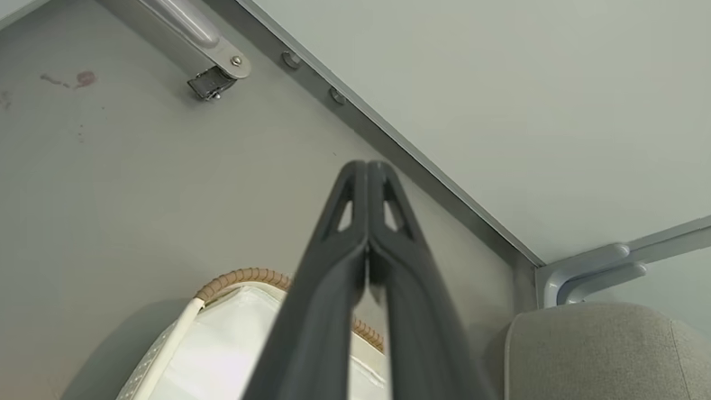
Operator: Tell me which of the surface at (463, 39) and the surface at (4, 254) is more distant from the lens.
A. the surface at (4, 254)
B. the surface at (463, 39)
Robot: B. the surface at (463, 39)
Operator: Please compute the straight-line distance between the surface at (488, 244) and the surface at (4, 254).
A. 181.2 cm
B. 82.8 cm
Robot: B. 82.8 cm
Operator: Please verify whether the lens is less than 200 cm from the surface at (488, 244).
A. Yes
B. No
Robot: A. Yes
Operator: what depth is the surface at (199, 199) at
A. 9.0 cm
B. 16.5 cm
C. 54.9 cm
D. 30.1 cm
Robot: C. 54.9 cm
